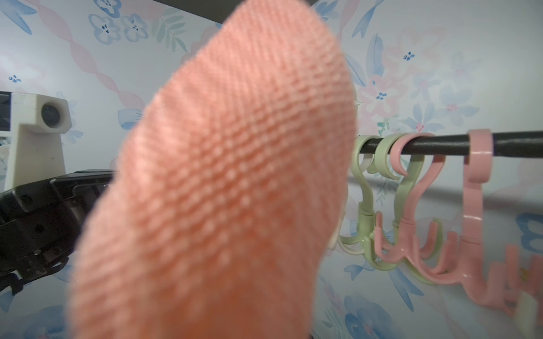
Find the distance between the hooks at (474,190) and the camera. The camera is 145 mm from the hooks at (474,190).
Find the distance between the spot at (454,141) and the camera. The camera is 146 mm from the spot at (454,141).
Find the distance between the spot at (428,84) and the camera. The camera is 342 mm from the spot at (428,84).
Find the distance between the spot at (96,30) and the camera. The camera is 454 mm from the spot at (96,30).
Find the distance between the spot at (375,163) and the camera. The camera is 192 mm from the spot at (375,163).
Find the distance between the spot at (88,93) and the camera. The camera is 460 mm from the spot at (88,93).
